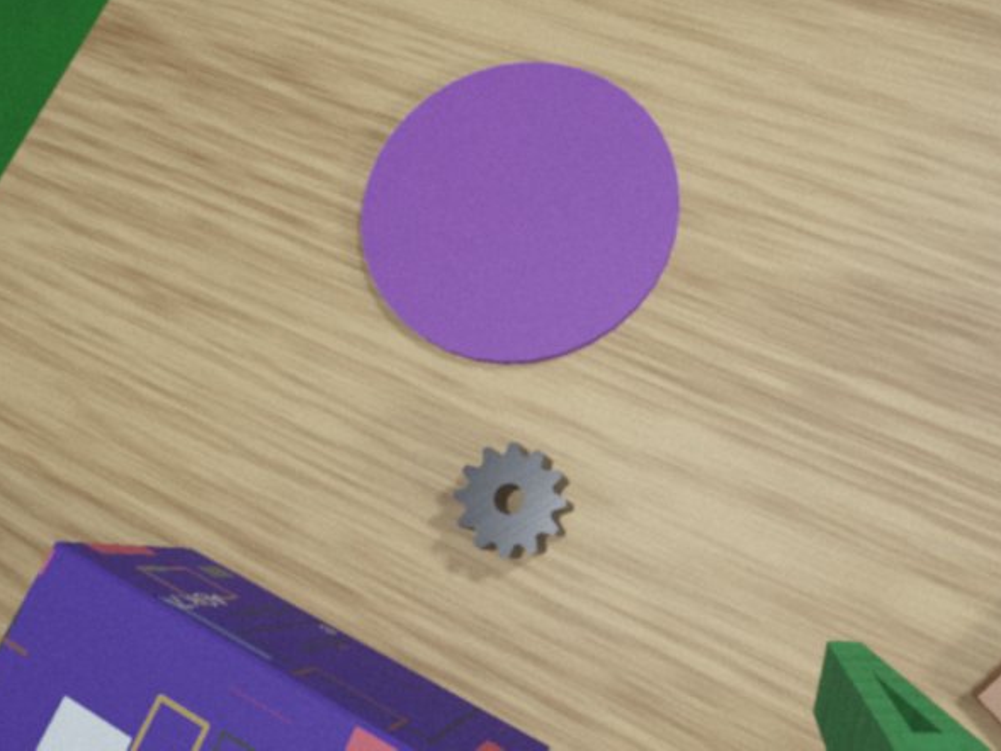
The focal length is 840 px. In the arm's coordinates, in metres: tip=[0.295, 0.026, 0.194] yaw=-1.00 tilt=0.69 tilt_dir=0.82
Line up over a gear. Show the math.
Gear: at (497, 493)
Going straight down, the gripper lands at: (539, 623)
Gap right in the picture: about -0.008 m
Gap up in the picture: about 0.029 m
Picture right, in the arm's axes = (cos(yaw), sin(yaw)) = (cos(-1.00), sin(-1.00)) = (0.540, -0.841)
Picture up, in the arm's axes = (-sin(yaw), cos(yaw)) = (0.841, 0.540)
Move = gap right * picture right + gap up * picture up = -0.008 * (0.540, -0.841) + 0.029 * (0.841, 0.540) = (0.020, 0.022) m
New position = tip + move = (0.295, 0.026) + (0.020, 0.022) = (0.315, 0.048) m
Length of the move = sqrt(0.020^2 + 0.022^2) = 0.030 m
Lined up before the move (within 0.02 m)? 0.030 >= 0.02, so no
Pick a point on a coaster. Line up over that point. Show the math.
Coaster: at (520, 213)
Going straight down, the gripper lands at: (539, 623)
Gap right in the picture: about -0.004 m
Gap up in the picture: about 0.103 m
Picture right, in the arm's axes = (cos(yaw), sin(yaw)) = (cos(-1.00), sin(-1.00)) = (0.540, -0.841)
Picture up, in the arm's axes = (-sin(yaw), cos(yaw)) = (0.841, 0.540)
Move = gap right * picture right + gap up * picture up = -0.004 * (0.540, -0.841) + 0.103 * (0.841, 0.540) = (0.084, 0.059) m
New position = tip + move = (0.295, 0.026) + (0.084, 0.059) = (0.379, 0.085) m
Length of the move = sqrt(0.084^2 + 0.059^2) = 0.103 m
Lined up before the move (within 0.02 m)? 0.103 >= 0.02, so no
